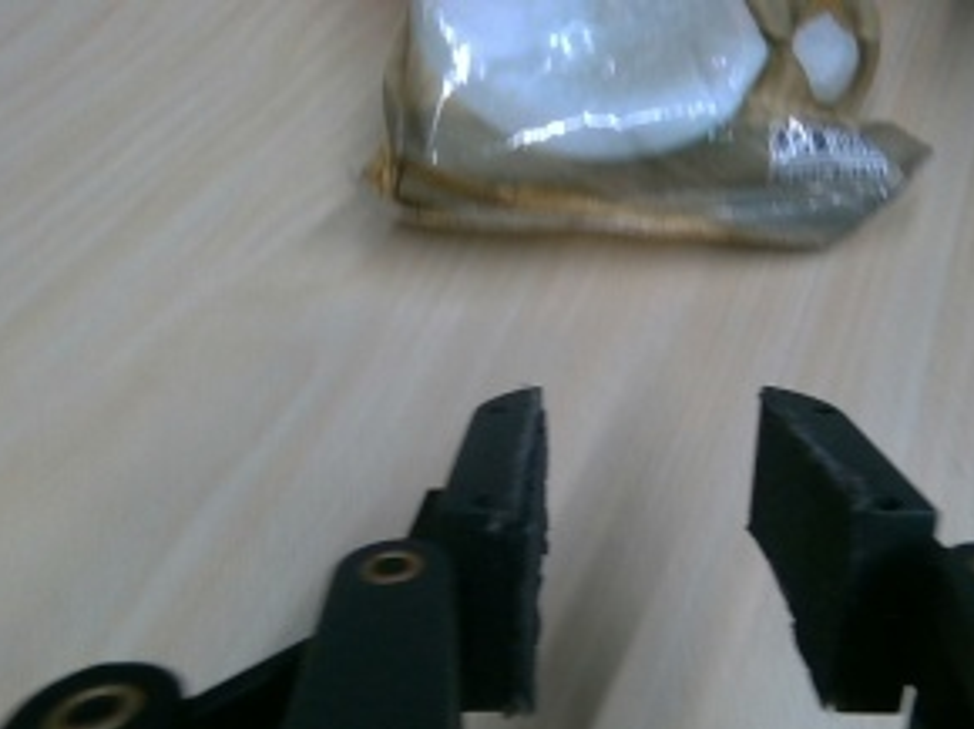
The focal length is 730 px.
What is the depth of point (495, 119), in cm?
16.5
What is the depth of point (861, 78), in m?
0.21
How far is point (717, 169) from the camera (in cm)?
17.4
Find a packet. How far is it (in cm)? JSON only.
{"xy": [599, 115], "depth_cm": 16.8}
